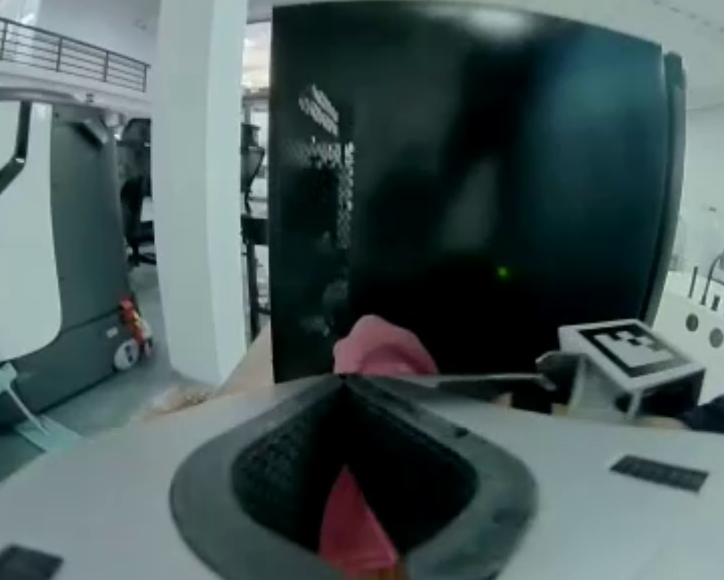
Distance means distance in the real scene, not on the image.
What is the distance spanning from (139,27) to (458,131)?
26.822 feet

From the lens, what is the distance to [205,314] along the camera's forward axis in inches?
40.69

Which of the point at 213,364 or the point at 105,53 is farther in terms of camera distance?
the point at 105,53

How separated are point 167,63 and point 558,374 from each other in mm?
1228

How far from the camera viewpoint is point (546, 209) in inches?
8.77

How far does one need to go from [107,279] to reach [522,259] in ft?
4.195

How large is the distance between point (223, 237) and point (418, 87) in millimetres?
978

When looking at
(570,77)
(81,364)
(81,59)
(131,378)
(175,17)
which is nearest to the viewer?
(570,77)

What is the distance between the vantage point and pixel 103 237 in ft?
2.911

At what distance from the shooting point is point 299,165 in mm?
219

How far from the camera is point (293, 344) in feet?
0.911

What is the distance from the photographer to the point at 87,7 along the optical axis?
2743mm

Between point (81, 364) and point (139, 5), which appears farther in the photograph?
point (139, 5)

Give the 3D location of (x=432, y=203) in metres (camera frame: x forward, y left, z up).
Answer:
(0.225, -0.055, 0.065)

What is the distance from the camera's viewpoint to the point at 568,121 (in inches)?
7.62

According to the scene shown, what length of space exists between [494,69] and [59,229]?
1.215 metres

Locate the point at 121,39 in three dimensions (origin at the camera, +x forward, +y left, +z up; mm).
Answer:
(3772, 5000, 4969)

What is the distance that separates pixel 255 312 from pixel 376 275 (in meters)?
1.548

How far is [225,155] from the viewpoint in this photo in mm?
910

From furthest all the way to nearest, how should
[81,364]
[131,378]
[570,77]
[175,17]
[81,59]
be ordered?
1. [81,59]
2. [131,378]
3. [81,364]
4. [175,17]
5. [570,77]

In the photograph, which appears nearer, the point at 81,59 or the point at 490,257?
the point at 490,257

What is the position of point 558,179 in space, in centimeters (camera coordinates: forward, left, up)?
(21.3, -16.0, 8.2)

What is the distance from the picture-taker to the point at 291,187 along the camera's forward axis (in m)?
0.226
